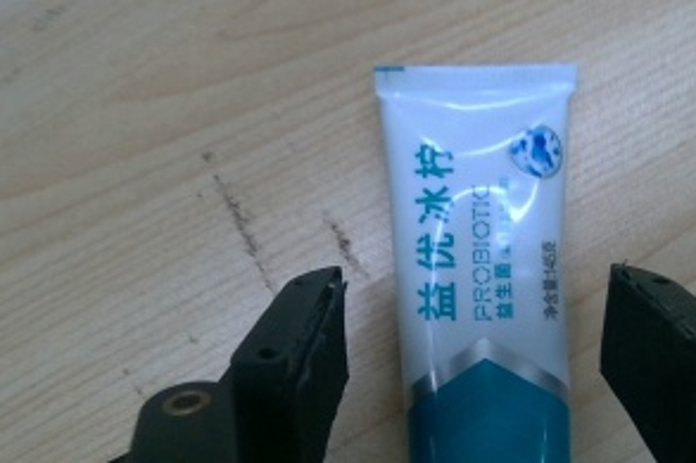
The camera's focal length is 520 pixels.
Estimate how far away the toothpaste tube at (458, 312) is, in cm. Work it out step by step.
Actual size ≈ 3.4 cm
Opposite edges: (400, 312), (564, 312)
Size in pixels = 564 - 400 = 164 px
Depth = focal length × actual size / size in pixels = 520 × 3.4 / 164 = 10.8 cm
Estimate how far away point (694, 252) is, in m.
0.12
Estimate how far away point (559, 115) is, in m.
0.12
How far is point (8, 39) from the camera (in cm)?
13.5
